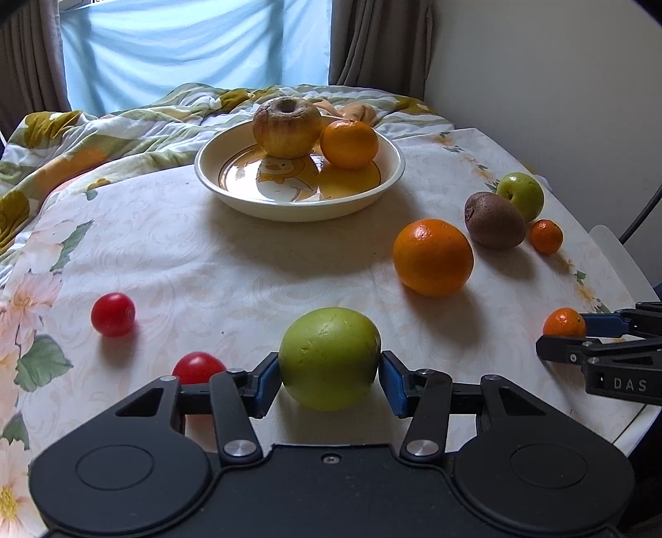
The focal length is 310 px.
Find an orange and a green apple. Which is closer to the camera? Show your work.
Orange: pixel (433, 255), depth: about 18.6 cm
Green apple: pixel (329, 350), depth: about 12.3 cm
Comparison: 12.3 < 18.6
Closer: green apple
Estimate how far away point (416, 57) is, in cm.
106.7
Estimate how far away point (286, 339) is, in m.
0.132
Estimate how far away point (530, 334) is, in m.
0.196
